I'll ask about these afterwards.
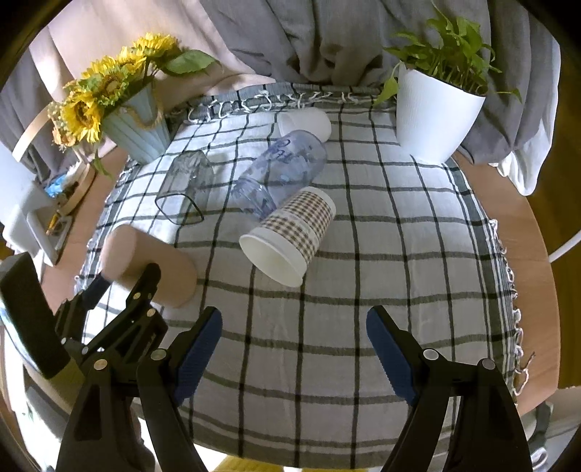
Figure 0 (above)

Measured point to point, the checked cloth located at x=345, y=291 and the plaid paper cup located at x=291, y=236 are 8.8 cm apart.
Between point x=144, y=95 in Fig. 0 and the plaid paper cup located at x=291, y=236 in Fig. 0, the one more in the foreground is the plaid paper cup located at x=291, y=236 in Fig. 0.
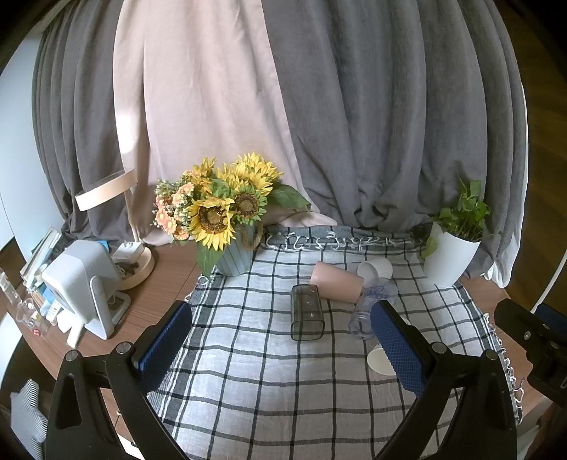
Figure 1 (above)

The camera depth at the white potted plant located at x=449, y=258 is 39.4 cm.
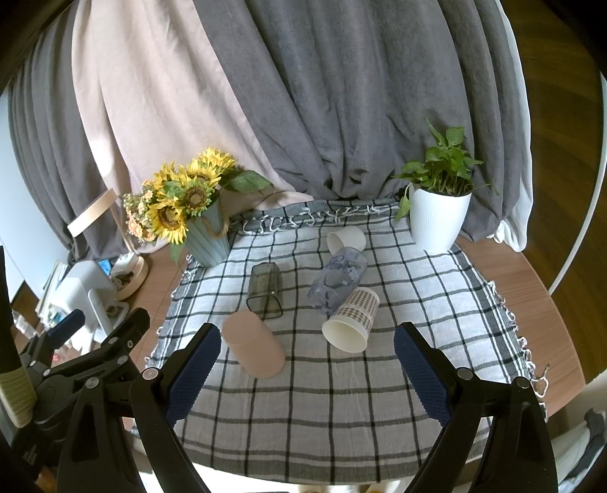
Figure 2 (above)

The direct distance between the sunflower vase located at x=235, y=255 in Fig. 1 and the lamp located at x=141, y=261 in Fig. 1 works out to 30.2 cm.
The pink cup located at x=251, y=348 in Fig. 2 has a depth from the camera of 28.6 cm.
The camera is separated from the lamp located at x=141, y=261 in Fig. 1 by 53.2 cm.
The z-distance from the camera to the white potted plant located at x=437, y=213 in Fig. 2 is 39.9 cm.
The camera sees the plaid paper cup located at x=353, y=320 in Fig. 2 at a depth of 31.9 cm.
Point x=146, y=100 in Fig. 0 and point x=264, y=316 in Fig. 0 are 41.9 cm apart.
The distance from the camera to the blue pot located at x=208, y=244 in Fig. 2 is 51.9 cm.
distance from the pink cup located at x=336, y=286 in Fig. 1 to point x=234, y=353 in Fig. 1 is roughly 23.5 cm
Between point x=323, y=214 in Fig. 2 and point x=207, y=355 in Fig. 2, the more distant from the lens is point x=323, y=214 in Fig. 2.
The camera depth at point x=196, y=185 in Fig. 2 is 39.9 cm.
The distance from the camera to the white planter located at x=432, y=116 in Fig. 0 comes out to 22.6 cm.
